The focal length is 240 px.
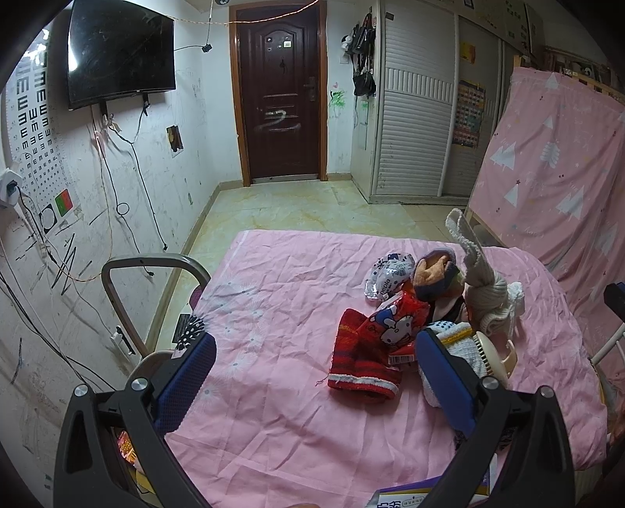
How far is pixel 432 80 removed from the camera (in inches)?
52.87

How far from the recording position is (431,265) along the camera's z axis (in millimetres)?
220

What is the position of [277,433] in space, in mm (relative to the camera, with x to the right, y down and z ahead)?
(-30, 138, 161)

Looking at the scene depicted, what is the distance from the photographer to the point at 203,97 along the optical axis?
1727 mm

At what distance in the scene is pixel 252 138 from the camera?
7.107ft

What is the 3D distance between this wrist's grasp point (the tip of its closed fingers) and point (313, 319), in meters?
0.126

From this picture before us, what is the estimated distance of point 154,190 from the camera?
43.63 inches

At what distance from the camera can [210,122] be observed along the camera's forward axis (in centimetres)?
193.5

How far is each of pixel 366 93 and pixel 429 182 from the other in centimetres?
101.0

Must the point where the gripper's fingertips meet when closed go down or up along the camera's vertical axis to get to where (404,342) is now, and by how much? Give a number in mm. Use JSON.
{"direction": "down", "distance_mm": 32}

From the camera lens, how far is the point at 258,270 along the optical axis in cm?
31.2

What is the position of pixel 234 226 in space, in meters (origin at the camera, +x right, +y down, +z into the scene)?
(-0.636, -0.315, 1.838)

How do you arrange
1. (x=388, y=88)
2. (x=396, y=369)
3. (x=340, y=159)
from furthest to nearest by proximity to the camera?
1. (x=340, y=159)
2. (x=388, y=88)
3. (x=396, y=369)

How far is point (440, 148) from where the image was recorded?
1763mm

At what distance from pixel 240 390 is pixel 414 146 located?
2153mm

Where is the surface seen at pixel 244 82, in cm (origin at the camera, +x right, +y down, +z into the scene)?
(-67.5, -178.1, 175.6)

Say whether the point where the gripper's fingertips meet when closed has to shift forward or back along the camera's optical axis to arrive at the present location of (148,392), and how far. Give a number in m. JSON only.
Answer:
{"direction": "back", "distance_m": 0.072}

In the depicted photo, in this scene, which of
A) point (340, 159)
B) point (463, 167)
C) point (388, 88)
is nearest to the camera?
point (388, 88)

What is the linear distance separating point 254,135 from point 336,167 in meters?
0.962

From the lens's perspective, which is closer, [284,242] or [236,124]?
[284,242]

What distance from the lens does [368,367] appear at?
187 mm

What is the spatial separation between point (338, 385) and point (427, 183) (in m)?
2.283

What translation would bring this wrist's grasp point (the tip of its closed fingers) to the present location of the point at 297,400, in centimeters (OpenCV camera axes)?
(-1.3, 7.7, 4.7)

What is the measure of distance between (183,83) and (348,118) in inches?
63.24

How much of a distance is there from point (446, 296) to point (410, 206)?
211.2 cm

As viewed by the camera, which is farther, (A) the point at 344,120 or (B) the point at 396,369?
(A) the point at 344,120

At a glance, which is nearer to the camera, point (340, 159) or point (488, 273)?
point (488, 273)
